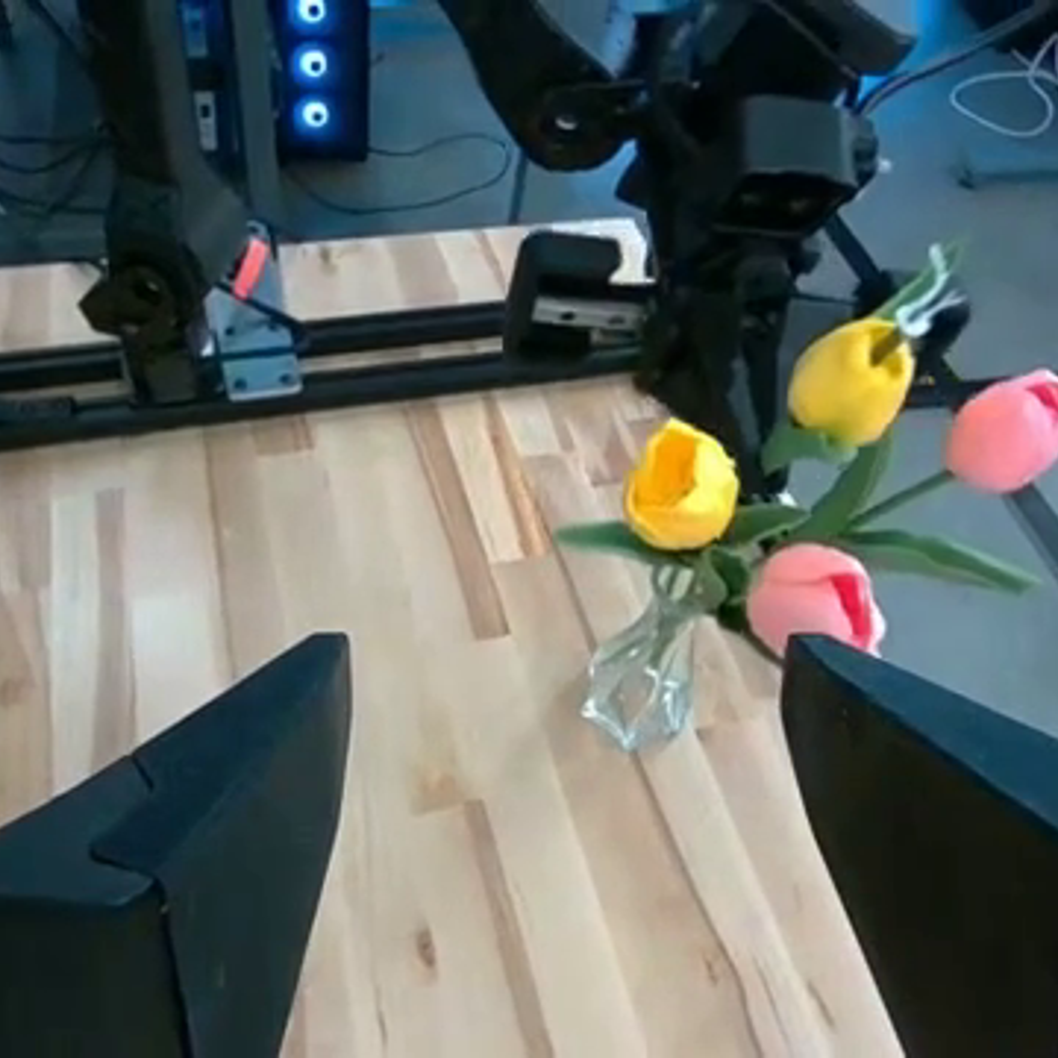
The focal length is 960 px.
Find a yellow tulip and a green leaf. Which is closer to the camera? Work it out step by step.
Yellow tulip: pixel (686, 486), depth ≈ 28.2 cm
Green leaf: pixel (900, 553), depth ≈ 34.7 cm
Compare the depths: 28.2 < 34.7
Closer to the camera: yellow tulip
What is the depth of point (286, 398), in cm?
66.0
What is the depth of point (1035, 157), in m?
2.655
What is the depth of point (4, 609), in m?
0.558
